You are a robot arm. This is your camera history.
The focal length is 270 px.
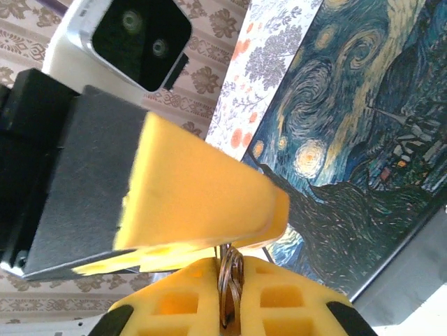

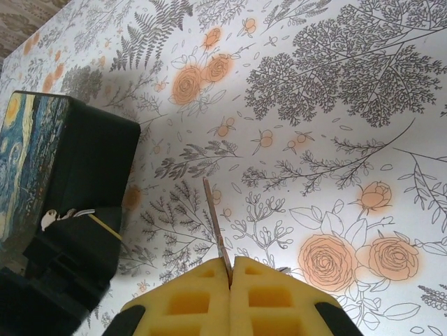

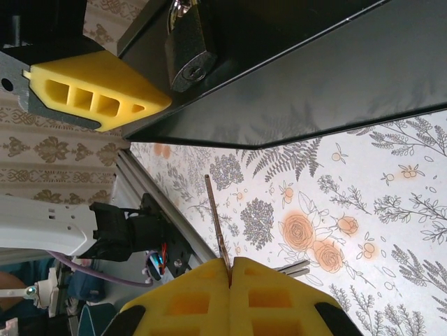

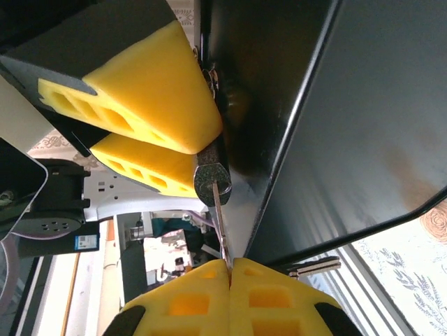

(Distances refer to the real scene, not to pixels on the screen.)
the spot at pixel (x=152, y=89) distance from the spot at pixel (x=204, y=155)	1 in.
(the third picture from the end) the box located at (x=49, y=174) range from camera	10 in.
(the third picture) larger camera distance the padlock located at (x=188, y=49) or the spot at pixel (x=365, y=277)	The spot at pixel (x=365, y=277).
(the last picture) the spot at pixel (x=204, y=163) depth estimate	3 in.
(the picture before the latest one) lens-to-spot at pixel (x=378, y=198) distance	9 in.
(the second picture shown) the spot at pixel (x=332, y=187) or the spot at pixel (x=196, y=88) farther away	The spot at pixel (x=196, y=88).
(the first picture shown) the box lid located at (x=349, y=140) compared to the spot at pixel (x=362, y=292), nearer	The spot at pixel (x=362, y=292).
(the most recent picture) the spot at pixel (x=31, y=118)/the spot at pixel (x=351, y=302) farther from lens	The spot at pixel (x=351, y=302).
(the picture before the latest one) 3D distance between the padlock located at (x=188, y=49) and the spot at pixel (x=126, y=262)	26 in.
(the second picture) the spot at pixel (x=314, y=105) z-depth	8 in.
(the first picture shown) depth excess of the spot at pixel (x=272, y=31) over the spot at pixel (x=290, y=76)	9 in.
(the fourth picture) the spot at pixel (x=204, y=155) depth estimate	3 in.
